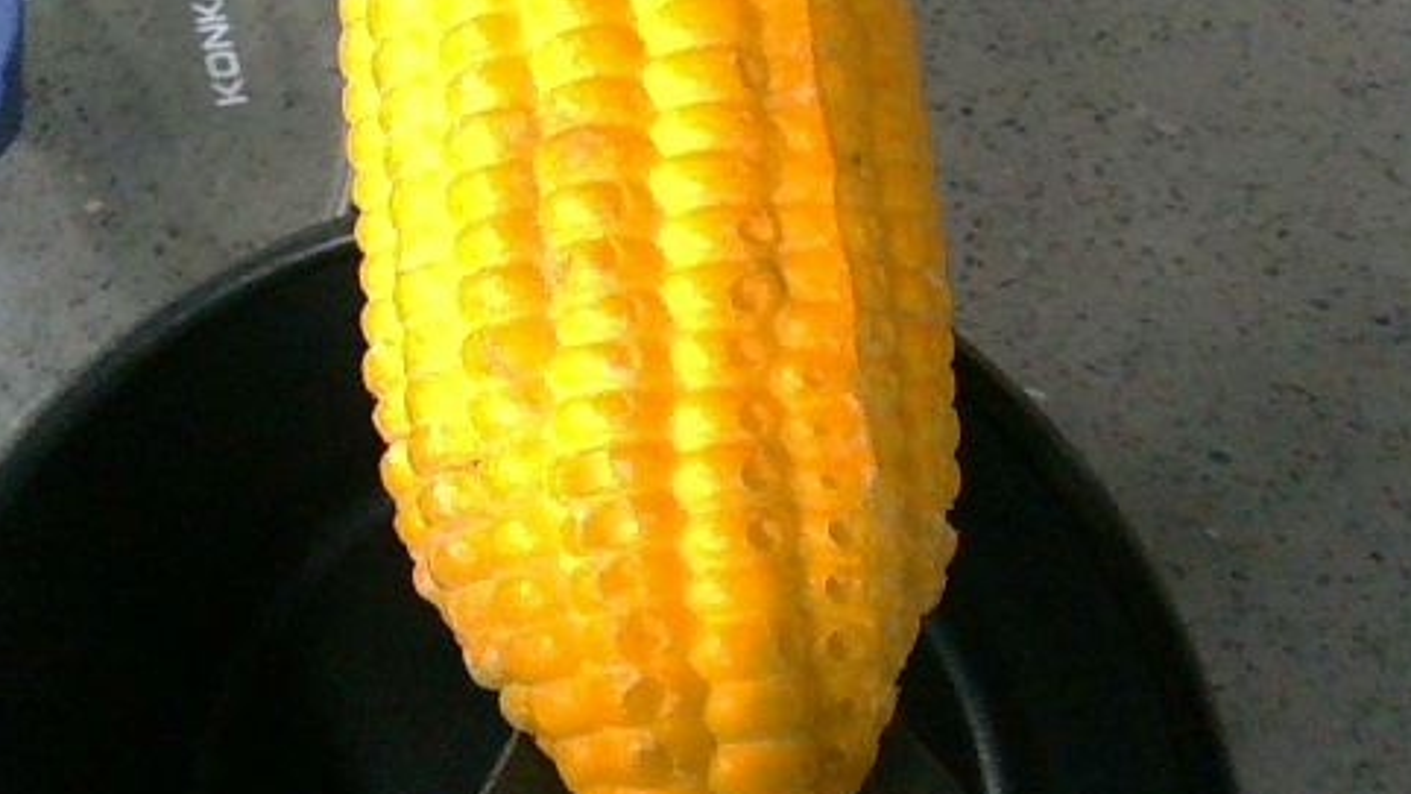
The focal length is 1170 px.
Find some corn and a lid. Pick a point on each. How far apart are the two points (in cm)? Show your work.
Corn: at (651, 227), depth ~ 8.0 cm
Lid: at (48, 101), depth ~ 27.2 cm
Difference in the image plane ~ 14.8 cm
Depth difference = 27.2 - 8.0 = 19.2 cm
Total distance = sqrt(difference in the image plane**2 + depth difference**2) = sqrt(14.8**2 + 19.2**2) = 24.2 cm
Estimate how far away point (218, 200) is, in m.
0.260
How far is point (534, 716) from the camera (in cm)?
8.1
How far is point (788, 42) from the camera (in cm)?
8.3
